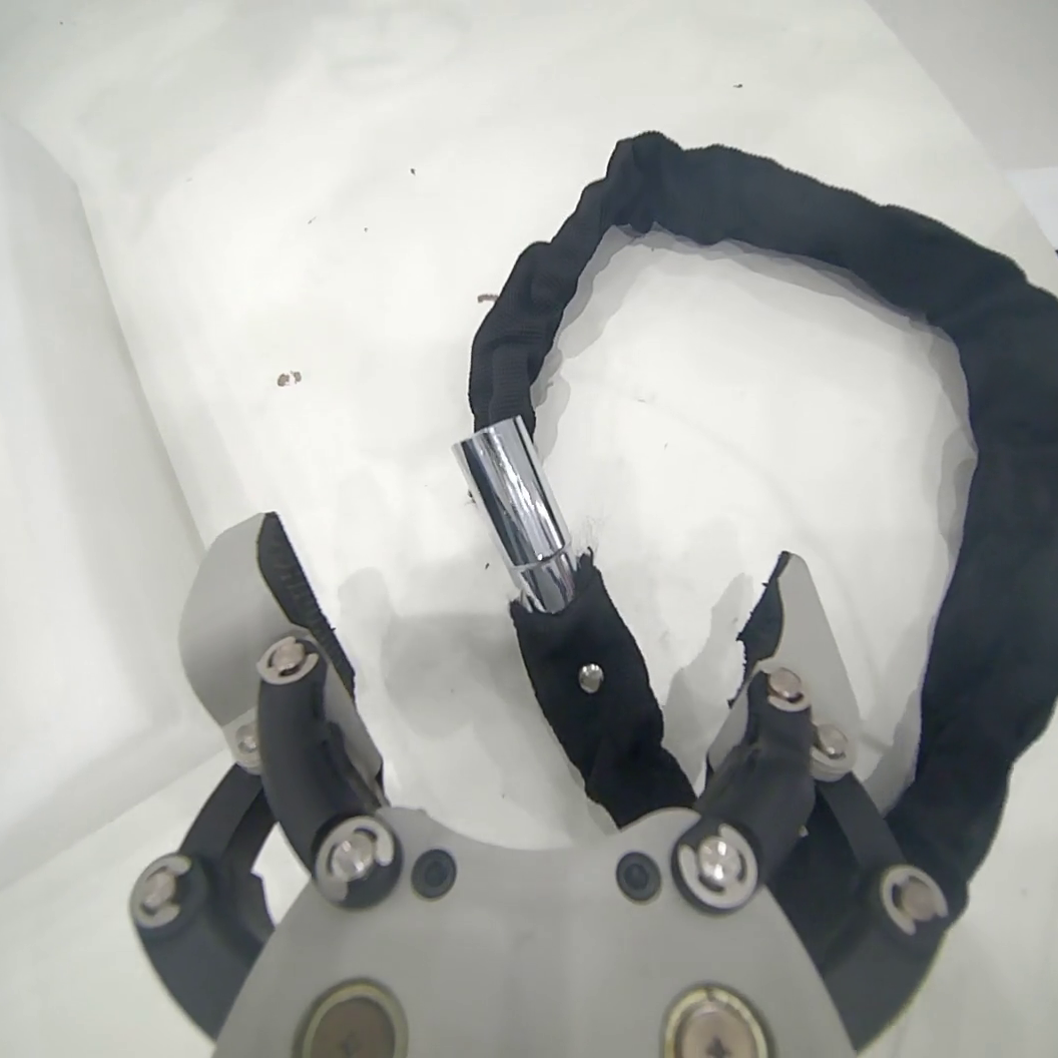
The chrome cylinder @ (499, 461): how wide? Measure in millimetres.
17 millimetres.
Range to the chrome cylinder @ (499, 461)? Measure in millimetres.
112 millimetres.
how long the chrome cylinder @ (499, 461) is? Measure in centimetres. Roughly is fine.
5 centimetres.
